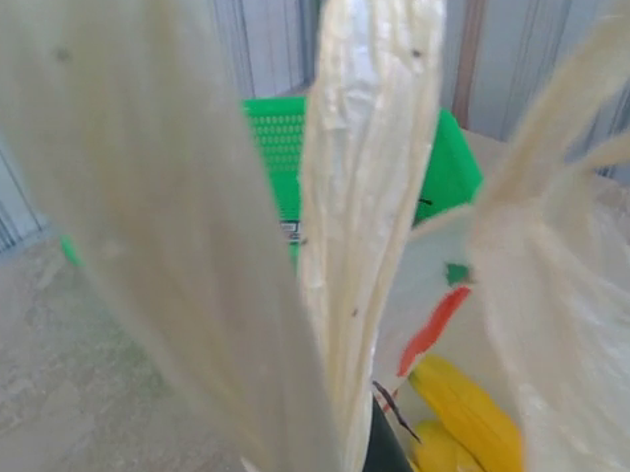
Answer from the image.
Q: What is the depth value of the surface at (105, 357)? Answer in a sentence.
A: Looking through the camera, the surface at (105, 357) is about 461 mm away.
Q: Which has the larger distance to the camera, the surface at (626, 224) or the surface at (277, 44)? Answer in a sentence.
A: Depth comparison of the surface at (626, 224) and the surface at (277, 44): the farther is the surface at (277, 44).
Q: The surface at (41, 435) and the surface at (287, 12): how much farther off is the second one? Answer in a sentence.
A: Seen from the camera, the surface at (287, 12) lies further off than the surface at (41, 435) by about 394 mm.
